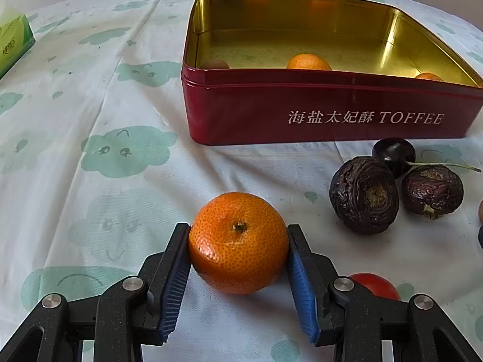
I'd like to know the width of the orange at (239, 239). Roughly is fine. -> 0.04m.
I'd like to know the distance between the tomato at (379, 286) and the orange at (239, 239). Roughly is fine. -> 0.06m.
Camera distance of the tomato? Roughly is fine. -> 0.09m.
